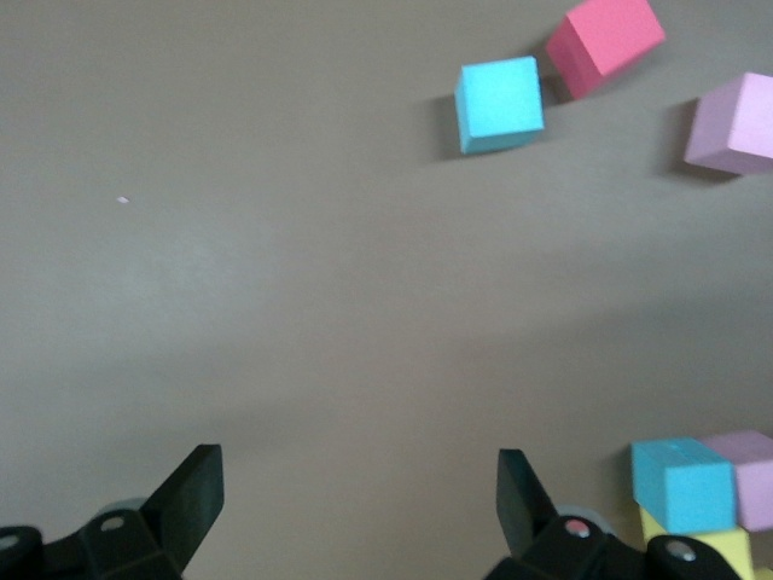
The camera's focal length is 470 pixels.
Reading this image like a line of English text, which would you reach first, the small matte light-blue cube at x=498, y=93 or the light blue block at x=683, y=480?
The small matte light-blue cube.
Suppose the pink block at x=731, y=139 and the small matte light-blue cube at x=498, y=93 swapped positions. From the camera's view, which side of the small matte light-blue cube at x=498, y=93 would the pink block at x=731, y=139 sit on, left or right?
Left.
